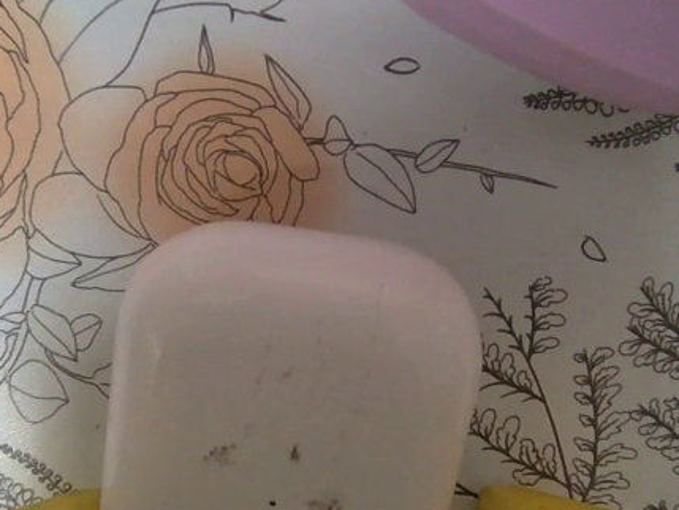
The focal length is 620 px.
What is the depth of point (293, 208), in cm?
8.4
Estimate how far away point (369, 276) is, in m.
0.07
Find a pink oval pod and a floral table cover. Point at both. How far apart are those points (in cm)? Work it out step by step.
Pink oval pod: pixel (296, 366), depth ≈ 6.8 cm
Floral table cover: pixel (29, 89), depth ≈ 8.2 cm
Offset across the image ≈ 5.0 cm
Depth offset = 8.2 − 6.8 = 1.4 cm
Straight-line distance = √(offset across the image² + depth offset²) = √(5.0² + 1.4²) = 5.2 cm
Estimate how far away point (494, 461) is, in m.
0.09
